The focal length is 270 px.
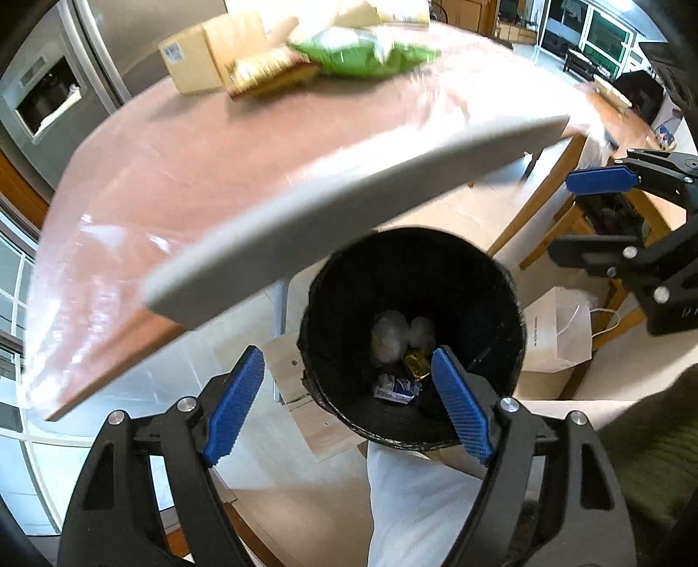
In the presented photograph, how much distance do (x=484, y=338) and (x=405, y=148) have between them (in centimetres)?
27.4

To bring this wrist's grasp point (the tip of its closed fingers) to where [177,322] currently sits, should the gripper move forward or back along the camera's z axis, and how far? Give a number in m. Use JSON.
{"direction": "back", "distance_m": 0.031}

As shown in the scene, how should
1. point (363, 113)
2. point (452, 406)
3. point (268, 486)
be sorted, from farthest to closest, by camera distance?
point (268, 486) → point (363, 113) → point (452, 406)

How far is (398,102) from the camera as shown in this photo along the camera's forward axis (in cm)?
14.7

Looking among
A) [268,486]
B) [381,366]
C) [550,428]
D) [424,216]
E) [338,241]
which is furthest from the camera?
[424,216]

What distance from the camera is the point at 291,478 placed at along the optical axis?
0.732 meters

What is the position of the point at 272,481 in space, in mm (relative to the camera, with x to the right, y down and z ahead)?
(-257, 686, 728)

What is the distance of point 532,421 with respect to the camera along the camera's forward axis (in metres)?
0.060

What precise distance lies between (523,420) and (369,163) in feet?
0.345

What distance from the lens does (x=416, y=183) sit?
114mm

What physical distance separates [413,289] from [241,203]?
11.85 inches

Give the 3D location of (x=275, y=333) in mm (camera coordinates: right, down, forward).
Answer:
(-244, 165, 893)

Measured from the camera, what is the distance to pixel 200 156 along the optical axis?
139mm

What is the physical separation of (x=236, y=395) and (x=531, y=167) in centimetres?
169.5

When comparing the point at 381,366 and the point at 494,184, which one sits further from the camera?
the point at 494,184

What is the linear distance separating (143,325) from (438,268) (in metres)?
0.316

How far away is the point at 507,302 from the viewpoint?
0.257 metres

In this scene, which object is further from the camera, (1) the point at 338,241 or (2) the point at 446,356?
(1) the point at 338,241

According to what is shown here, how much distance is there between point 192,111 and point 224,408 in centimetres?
24.4

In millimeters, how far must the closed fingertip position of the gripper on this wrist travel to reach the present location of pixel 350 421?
117

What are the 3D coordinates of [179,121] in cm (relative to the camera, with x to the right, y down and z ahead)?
(-14.7, -14.4, 16.9)

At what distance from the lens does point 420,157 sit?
3.94 inches

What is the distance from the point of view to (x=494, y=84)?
16.3cm

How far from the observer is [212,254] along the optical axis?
0.281 feet

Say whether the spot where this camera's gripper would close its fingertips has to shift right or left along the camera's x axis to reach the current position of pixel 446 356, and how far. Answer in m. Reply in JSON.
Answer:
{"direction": "right", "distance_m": 0.041}

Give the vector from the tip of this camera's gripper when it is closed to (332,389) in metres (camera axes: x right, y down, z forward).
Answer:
(-0.013, 0.067, 0.116)

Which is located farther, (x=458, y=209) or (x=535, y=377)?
(x=458, y=209)
